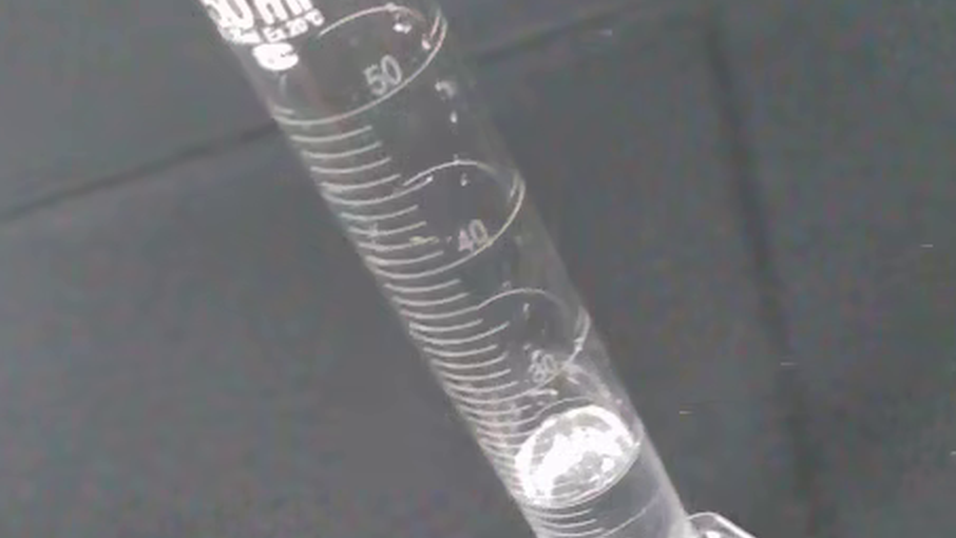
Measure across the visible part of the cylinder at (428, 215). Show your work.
Real size ≈ 2.5 cm
Edges: (360, 258), (513, 164)
Size in the image = √((513 − 360)² + (258 − 164)²) = 180 px
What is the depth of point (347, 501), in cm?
33.7
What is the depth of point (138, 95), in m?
0.552
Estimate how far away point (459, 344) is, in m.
0.192
